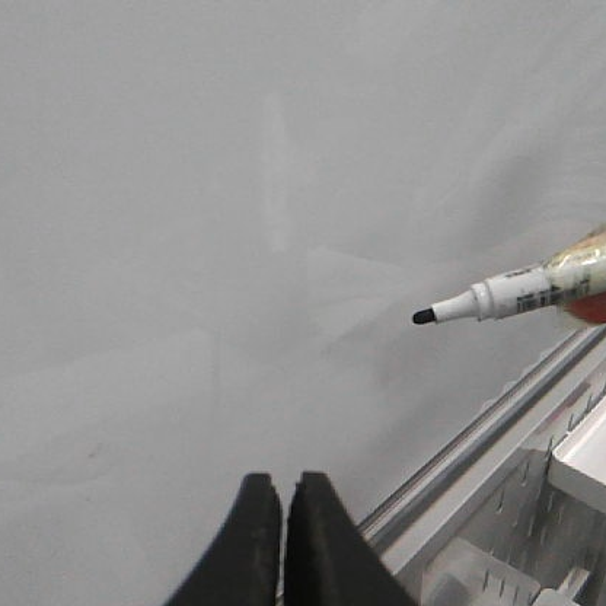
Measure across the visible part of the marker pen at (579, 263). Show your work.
Real span ≈ 1.8 cm
Endpoints: (575, 245), (587, 295)
Span in the image = √((587 − 575)² + (295 − 245)²) = 51 px
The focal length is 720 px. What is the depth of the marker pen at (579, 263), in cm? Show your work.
Distance from the camera = focal length × real span ÷ span in the image = 720 × 1.8 ÷ 51 = 25.4 cm
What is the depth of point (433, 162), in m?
0.282
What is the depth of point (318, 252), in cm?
25.0
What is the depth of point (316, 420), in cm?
28.7
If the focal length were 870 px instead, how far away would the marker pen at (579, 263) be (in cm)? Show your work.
Distance from the camera = focal length × real span ÷ span in the image = 870 × 1.8 ÷ 51 = 30.7 cm
